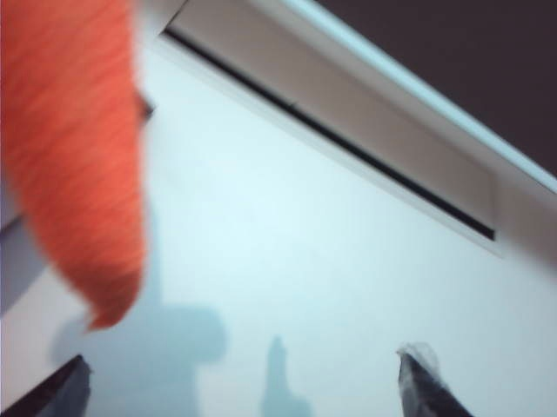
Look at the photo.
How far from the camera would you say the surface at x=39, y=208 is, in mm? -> Approximately 72 mm.
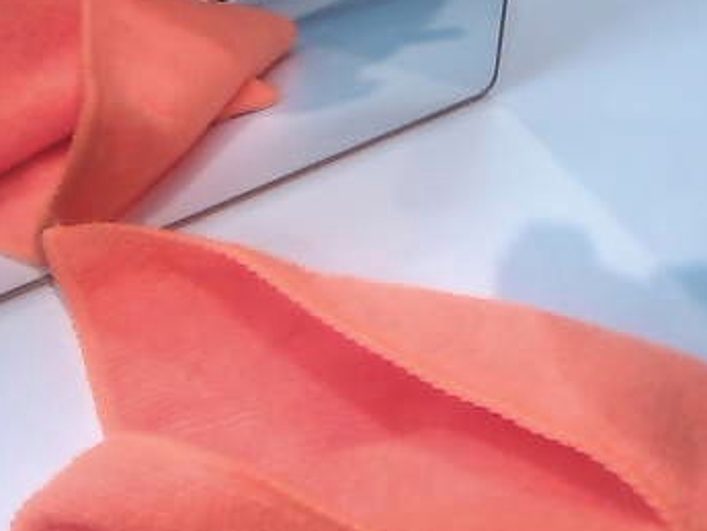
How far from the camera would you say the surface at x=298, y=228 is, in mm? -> Approximately 266 mm.
